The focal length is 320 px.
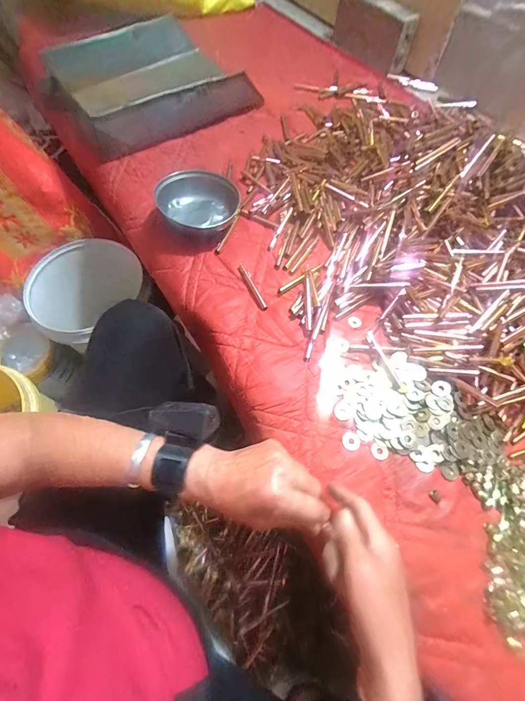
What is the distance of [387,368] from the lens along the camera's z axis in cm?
46.1

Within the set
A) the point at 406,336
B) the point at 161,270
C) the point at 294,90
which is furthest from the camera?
the point at 294,90

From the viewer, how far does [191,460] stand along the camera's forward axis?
317 millimetres

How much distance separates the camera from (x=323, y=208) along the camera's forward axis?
0.566 m

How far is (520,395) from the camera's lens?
1.399 ft

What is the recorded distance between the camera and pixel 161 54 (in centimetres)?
79.0

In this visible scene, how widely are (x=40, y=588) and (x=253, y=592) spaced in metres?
0.450

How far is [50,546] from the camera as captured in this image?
274 millimetres

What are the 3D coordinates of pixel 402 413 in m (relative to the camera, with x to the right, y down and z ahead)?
(0.189, 0.085, 0.426)

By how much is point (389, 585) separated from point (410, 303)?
0.382 metres

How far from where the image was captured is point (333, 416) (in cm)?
42.9

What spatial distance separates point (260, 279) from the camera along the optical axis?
52.8 centimetres

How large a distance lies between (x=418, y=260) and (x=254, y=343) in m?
0.307

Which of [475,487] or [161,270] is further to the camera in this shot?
[161,270]

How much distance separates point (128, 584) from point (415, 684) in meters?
0.263

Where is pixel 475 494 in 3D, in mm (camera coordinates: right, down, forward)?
(264, 178, 392)

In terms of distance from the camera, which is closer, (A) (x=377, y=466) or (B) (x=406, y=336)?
(A) (x=377, y=466)

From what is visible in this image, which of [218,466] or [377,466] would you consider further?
[377,466]

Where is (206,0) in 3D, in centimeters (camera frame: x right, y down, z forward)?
(-14.9, -92.9, 84.1)

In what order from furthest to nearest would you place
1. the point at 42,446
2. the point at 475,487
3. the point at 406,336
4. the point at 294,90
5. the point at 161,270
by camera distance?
the point at 294,90, the point at 161,270, the point at 406,336, the point at 475,487, the point at 42,446

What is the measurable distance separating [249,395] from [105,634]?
0.274 metres

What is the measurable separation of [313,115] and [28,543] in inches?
34.93

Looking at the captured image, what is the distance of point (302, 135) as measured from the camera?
27.28 inches
